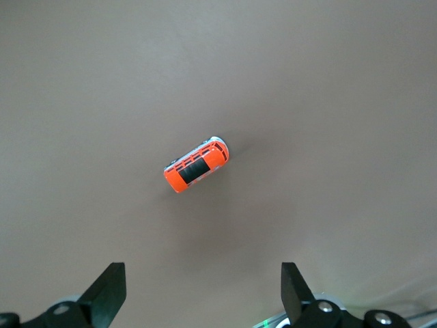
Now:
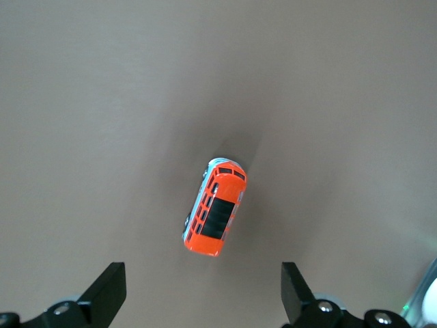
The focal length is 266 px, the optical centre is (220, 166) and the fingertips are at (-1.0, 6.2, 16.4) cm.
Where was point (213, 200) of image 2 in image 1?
[200, 158]
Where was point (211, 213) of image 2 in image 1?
[193, 164]
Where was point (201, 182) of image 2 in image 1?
[200, 144]
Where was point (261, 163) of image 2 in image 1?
[241, 160]
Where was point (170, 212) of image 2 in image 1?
[166, 150]
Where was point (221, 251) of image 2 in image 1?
[182, 192]
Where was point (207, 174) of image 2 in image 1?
[206, 142]
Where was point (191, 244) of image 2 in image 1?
[168, 175]
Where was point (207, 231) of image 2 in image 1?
[183, 174]
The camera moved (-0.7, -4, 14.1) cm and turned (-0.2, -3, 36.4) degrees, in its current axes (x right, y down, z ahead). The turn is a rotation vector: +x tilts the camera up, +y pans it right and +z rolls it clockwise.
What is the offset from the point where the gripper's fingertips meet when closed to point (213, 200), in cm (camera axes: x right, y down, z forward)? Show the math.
Same point in image 1: (200, 158)
Lens distortion: small
Without the rotation = (200, 158) rotated by (0.2, 3, -36.4) degrees = (212, 166)
Disparity in y = 166 − 200 = -34 px
Pixels from centre = 166 − 166 = 0 px
Depth = (focal length × move down − pixels from centre × move ahead) ÷ disparity = (266 × (-4) − 0 × 14.1) ÷ (-34) = (-1064 − 0) ÷ (-34) = -1064 ÷ (-34) = 31.3 cm
Right of the camera = (x − centre x) × depth ÷ focal length = (213 − 220) × 31.3 ÷ 266 = -0.8 cm
Down from the camera = (y − centre y) × depth ÷ focal length = (200 − 166) × 31.3 ÷ 266 = 4.0 cm
From the fingertips = (right, down, depth) − fingertips = (-0.8, 4.0, 31.3) − (-1.0, 6.2, 16.4) = (0.2, -2.2, 14.9) cm
Between the fingers? no
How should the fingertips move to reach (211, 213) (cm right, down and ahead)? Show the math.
Same point in image 1: (193, 164)
Lens distortion: small
Without the rotation = (193, 164) rotated by (0.2, 3, -36.4) degrees = (210, 175)
Disparity in y = 175 − 213 = -38 px
Pixels from centre = 175 − 166 = 9 px
Depth = (focal length × move down − pixels from centre × move ahead) ÷ disparity = (266 × (-4) − 9 × 14.1) ÷ (-38) = (-1064 − 126.9) ÷ (-38) = -1190.9 ÷ (-38) = 31.3 cm
Right of the camera = (x − centre x) × depth ÷ focal length = (211 − 220) × 31.3 ÷ 266 = -1.1 cm
Down from the camera = (y − centre y) × depth ÷ focal length = (213 − 166) × 31.3 ÷ 266 = 5.5 cm
From the fingertips = (right, down, depth) − fingertips = (-1.1, 5.5, 31.3) − (-1.0, 6.2, 16.4) = (-0.1, -0.7, 14.9) cm
Between the fingers? no
